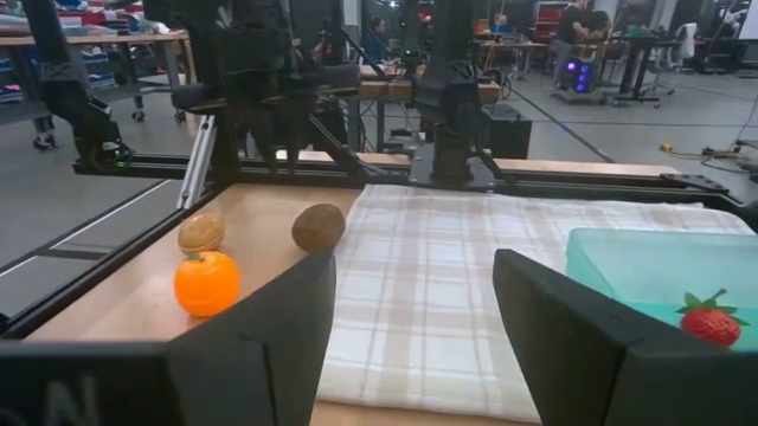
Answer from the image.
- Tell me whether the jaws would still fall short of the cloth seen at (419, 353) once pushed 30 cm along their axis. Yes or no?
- No.
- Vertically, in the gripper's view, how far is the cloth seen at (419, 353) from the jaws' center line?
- 14.6 cm down.
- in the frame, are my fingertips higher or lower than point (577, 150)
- Lower.
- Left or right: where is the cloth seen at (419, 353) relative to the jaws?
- Right.
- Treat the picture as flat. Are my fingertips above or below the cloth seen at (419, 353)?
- Above.
